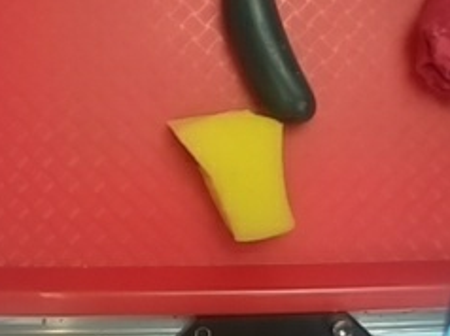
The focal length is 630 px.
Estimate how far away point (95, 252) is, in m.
0.274
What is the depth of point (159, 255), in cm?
27.4
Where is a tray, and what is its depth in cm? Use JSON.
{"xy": [19, 27], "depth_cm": 28.1}
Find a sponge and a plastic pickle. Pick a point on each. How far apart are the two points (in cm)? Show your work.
Sponge: pixel (241, 172), depth: about 24.9 cm
Plastic pickle: pixel (267, 40), depth: about 26.0 cm
Gap across the image: about 5.5 cm
Depth gap = 26.0 - 24.9 = 1.1 cm
Straight-line distance = sqrt(gap across the image^2 + depth gap^2) = sqrt(5.5^2 + 1.1^2) = 5.6 cm
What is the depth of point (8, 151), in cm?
27.6
